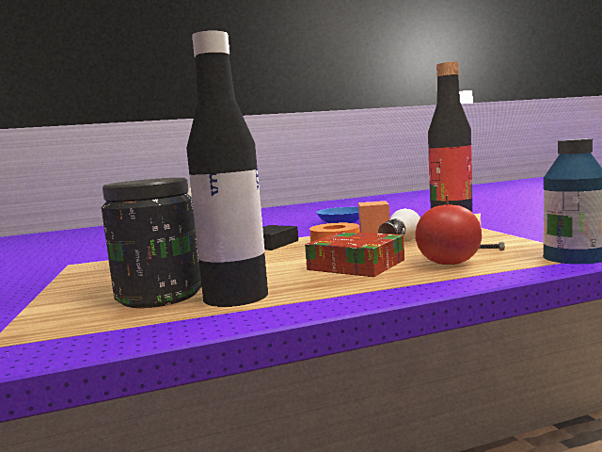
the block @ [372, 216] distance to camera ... 706 millimetres.
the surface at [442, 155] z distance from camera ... 693 millimetres.
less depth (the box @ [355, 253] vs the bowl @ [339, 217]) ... The box.
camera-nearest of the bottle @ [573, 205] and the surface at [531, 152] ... The bottle @ [573, 205].
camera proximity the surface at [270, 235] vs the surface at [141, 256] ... The surface at [141, 256].
